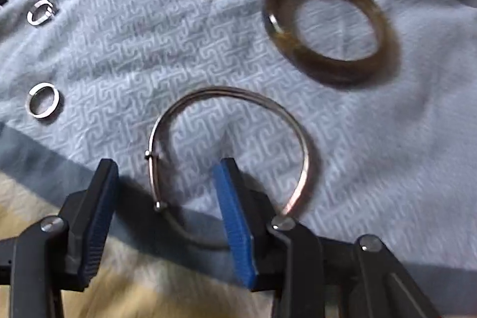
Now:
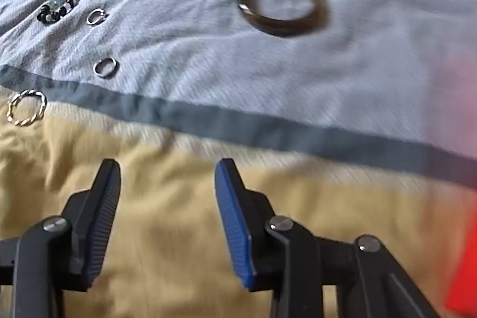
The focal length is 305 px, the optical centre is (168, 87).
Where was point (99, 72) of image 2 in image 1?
[34, 110]
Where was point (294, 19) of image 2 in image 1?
[352, 58]
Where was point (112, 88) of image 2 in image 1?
[49, 144]
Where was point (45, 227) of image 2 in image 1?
on the gripper
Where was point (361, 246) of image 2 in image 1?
on the gripper
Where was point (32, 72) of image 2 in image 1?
out of view
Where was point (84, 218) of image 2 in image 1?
on the gripper
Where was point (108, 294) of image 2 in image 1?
out of view
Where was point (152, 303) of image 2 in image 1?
out of view
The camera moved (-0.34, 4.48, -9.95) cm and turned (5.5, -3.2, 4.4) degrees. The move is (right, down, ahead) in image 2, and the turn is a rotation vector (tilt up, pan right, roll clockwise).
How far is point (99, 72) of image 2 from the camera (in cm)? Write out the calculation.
Same point in image 1: (34, 110)
Lens distortion: too large to triangulate
Depth by eye ≈ 25.1 cm
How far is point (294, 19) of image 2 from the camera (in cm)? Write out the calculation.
Same point in image 1: (352, 58)
Lens distortion: too large to triangulate
Depth by eye ≈ 22.5 cm
